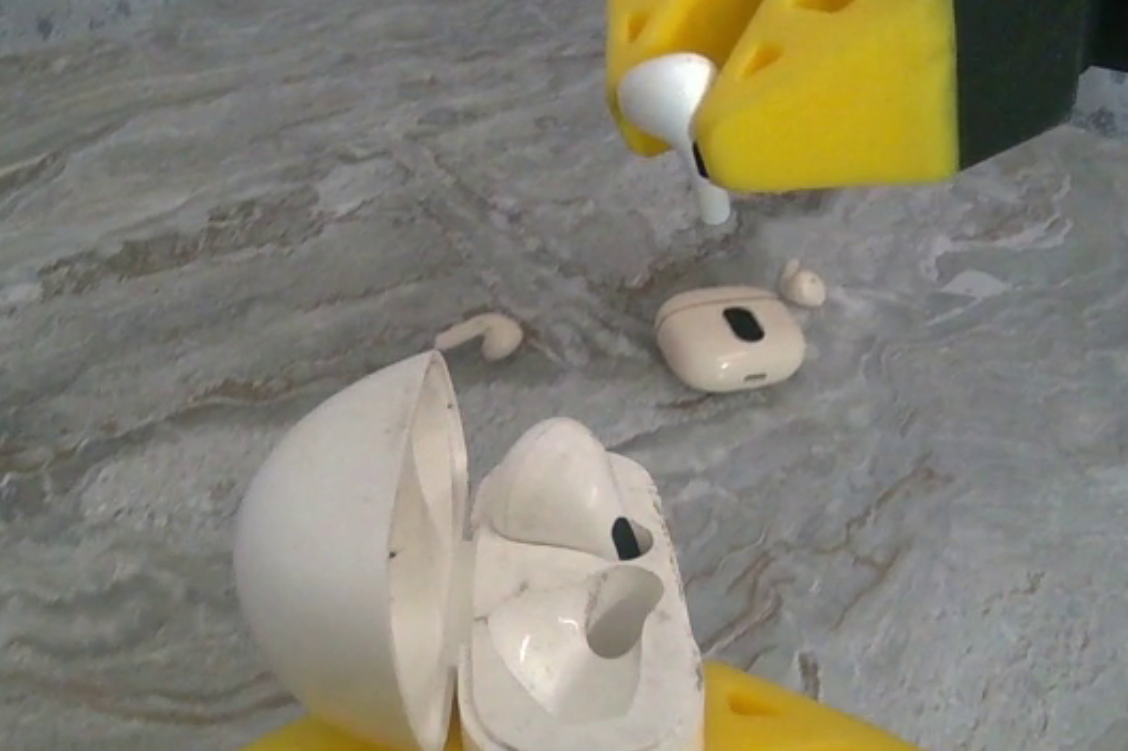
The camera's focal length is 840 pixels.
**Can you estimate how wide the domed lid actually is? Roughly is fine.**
Maybe 0.02 meters.

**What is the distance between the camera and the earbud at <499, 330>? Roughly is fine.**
The depth is 0.31 meters.

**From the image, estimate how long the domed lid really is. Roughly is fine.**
0.03 meters or so.

